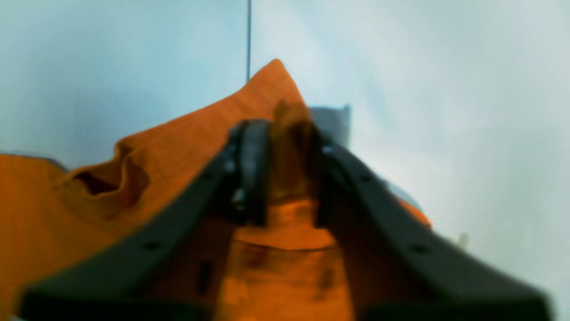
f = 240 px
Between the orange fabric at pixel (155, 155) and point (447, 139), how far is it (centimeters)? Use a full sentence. The direct distance between point (447, 139) and the orange fabric at pixel (155, 155) works out to 14.8 cm.
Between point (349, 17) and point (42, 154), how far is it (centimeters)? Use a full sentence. The direct distance between point (42, 154) and point (349, 17) works out to 18.2 cm.
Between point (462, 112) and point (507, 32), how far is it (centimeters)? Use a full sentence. The direct distance between point (507, 32) and point (462, 112) works out to 3.9 cm.
